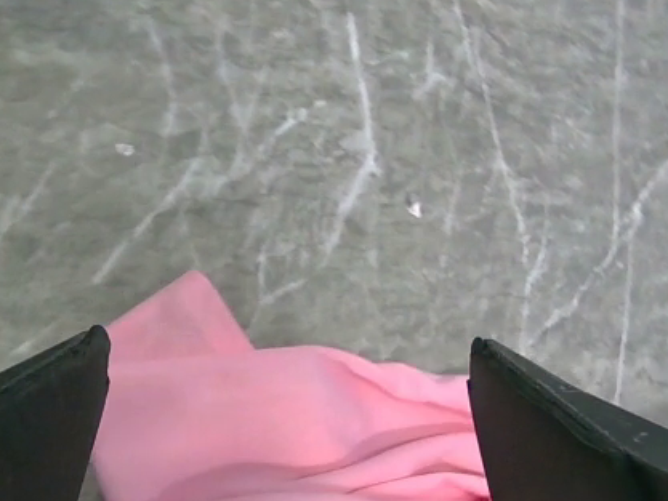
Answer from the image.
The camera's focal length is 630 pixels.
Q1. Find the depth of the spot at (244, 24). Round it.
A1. About 14 inches.

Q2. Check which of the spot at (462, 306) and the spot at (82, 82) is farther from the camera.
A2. The spot at (462, 306).

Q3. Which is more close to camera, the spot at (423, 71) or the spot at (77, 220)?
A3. The spot at (77, 220).

